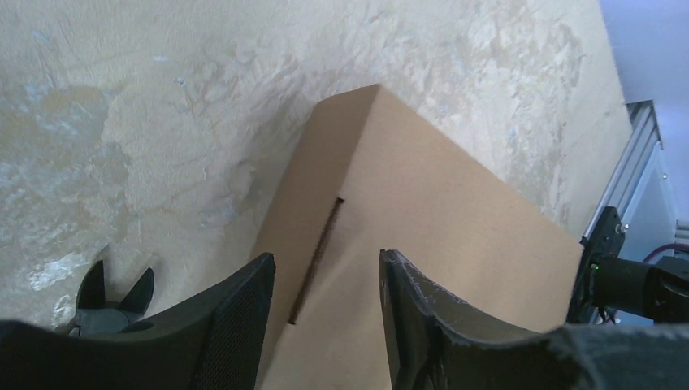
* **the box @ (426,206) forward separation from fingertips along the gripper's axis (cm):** 4
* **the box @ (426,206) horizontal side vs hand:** right
